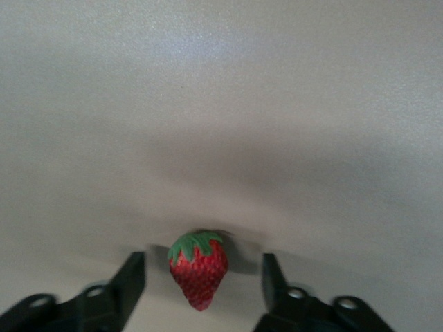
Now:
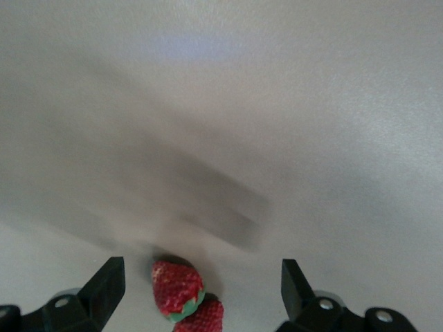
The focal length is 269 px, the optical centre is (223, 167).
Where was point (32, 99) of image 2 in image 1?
[247, 292]
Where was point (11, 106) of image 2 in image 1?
[230, 300]
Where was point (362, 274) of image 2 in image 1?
out of view
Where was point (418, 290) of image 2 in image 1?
out of view
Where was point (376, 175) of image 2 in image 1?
out of view
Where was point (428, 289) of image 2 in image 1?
out of view
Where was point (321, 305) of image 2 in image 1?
on the gripper
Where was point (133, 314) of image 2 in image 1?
out of view
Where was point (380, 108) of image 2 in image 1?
out of view
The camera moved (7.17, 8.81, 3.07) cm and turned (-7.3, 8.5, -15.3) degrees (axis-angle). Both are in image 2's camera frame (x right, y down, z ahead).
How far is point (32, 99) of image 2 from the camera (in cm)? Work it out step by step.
In image 1: (247, 292)
Lens distortion: small
Corrected for the turn = (247, 292) rotated by (7.3, -8.5, 15.3) degrees = (179, 250)
Shift in y = 250 − 99 = 151 px
Pixels from centre = 250 − 167 = 83 px
Depth = (focal length × move down − pixels from centre × move ahead) ÷ shift = (269 × 8.81 − 83 × 3.07) ÷ 151 = (2369.89 − 254.81) ÷ 151 = 2115.08 ÷ 151 = 14.0 cm
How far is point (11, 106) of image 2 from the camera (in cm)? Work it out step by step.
In image 1: (230, 300)
Lens distortion: small
Corrected for the turn = (230, 300) rotated by (7.3, -8.5, 15.3) degrees = (161, 254)
Shift in x = 161 − 11 = 150 px
Pixels from centre = 161 − 223 = -62 px
Depth = (focal length × move right − pixels from centre × move ahead) ÷ shift = (269 × 7.17 − (-62) × 3.07) ÷ 150 = (1928.73 − (-190.34)) ÷ 150 = 2119.07 ÷ 150 = 14.1 cm
